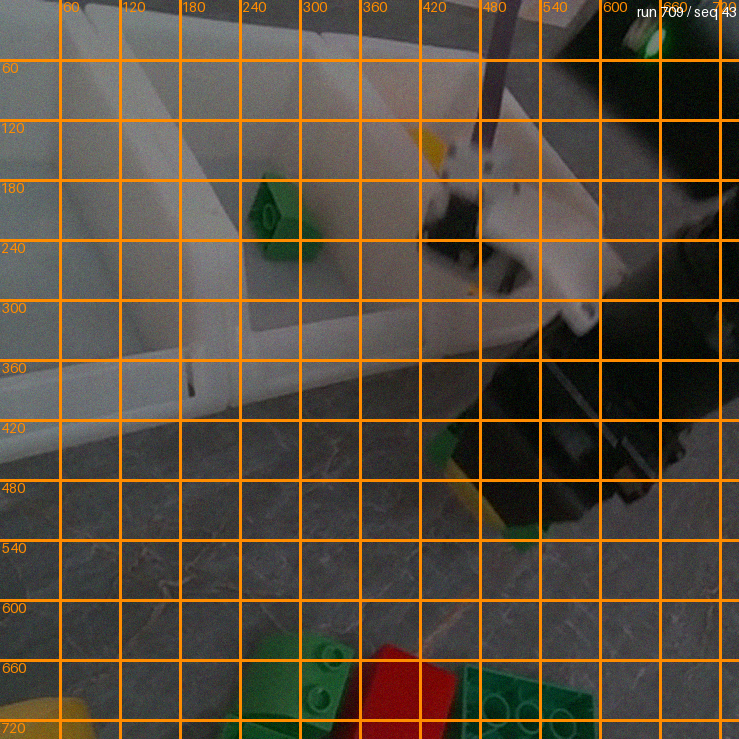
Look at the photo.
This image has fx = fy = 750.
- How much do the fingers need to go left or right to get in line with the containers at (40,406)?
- 145 mm left
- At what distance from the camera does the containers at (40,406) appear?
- roughly 258 mm
